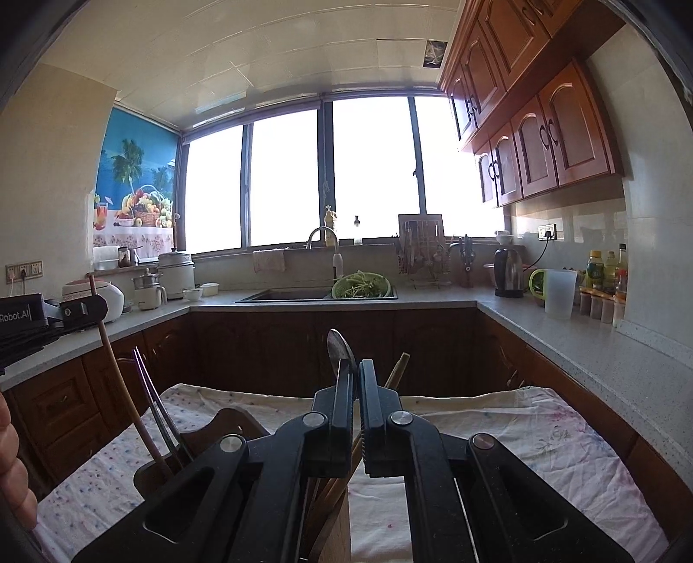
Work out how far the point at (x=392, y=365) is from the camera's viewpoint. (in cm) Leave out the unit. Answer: 116
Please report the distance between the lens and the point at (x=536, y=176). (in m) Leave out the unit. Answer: 0.85
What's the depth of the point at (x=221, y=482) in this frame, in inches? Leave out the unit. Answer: 2
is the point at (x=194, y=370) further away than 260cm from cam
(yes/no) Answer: no
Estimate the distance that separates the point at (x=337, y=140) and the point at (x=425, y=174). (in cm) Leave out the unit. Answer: 69
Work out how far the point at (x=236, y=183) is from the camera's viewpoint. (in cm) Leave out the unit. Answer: 185
